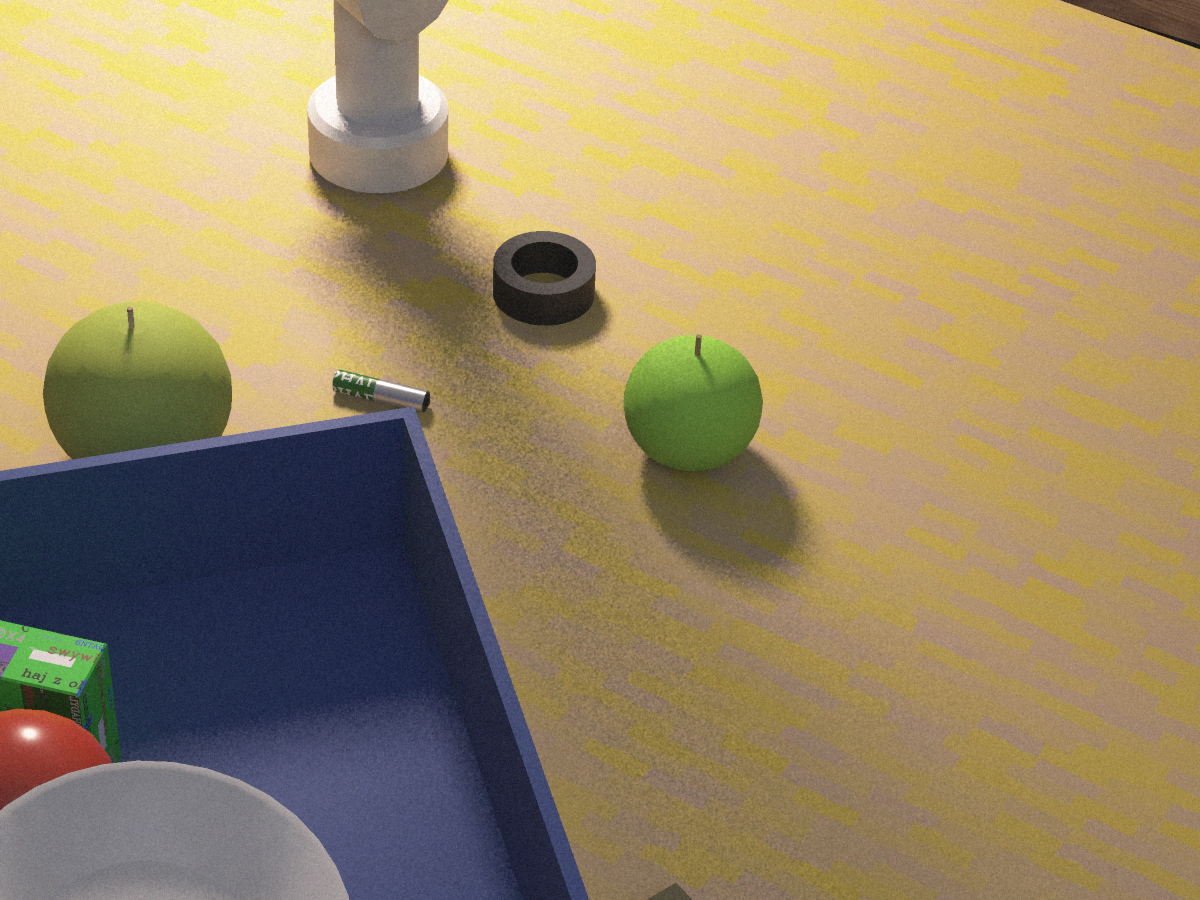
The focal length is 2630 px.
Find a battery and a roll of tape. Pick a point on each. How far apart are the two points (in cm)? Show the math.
Battery: at (380, 390), depth: about 119.4 cm
Roll of tape: at (544, 296), depth: about 123.5 cm
Gap in the image plane: about 8.6 cm
Depth gap = 123.5 - 119.4 = 4.1 cm
Straight-line distance = sqrt(gap in the image plane^2 + depth gap^2) = sqrt(8.6^2 + 4.1^2) = 9.5 cm
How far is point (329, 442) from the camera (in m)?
1.079
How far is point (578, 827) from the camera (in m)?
1.021
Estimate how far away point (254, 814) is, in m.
0.933
